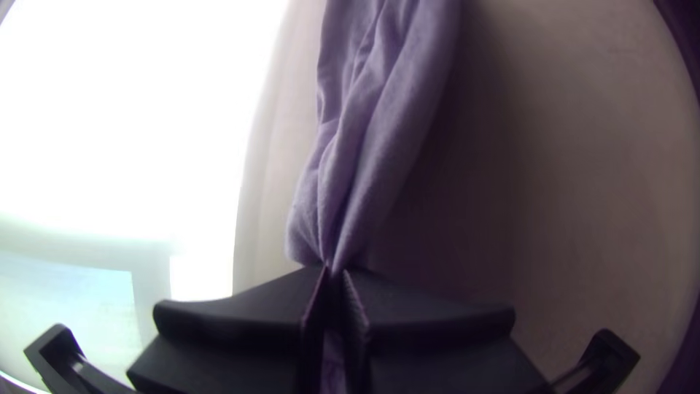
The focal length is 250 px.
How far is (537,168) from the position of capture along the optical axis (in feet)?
0.333

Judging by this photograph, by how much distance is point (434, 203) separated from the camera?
15.3cm

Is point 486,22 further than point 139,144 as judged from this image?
No

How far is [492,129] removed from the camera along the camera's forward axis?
0.405 feet

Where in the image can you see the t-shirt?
[378, 109]

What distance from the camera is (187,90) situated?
1.574 feet

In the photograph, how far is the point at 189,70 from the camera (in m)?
0.473

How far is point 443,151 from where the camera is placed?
0.491 feet

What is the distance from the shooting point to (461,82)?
5.51 inches

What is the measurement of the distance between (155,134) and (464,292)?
607mm

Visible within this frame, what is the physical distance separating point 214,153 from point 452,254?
0.550 meters

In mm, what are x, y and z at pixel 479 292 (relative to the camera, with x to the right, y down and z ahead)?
(85, 52, 120)

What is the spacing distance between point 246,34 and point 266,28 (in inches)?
3.18

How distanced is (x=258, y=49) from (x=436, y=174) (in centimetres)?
56.0

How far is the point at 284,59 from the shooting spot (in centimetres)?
37.0

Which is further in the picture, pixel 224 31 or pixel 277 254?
pixel 224 31

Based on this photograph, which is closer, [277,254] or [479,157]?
[479,157]

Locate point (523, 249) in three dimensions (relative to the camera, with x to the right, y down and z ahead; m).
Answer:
(0.102, 0.026, 0.104)
